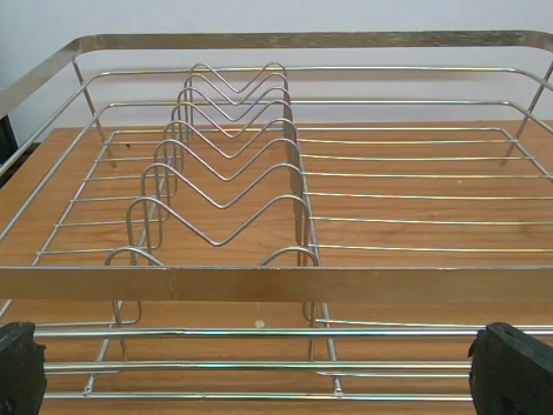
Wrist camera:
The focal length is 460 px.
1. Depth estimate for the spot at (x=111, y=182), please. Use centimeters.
39.8
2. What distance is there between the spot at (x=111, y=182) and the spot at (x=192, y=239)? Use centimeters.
11.6
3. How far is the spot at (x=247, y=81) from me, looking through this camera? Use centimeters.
47.8
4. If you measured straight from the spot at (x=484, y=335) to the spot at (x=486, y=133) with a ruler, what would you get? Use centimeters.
44.9
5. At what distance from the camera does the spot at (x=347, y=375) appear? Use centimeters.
23.8
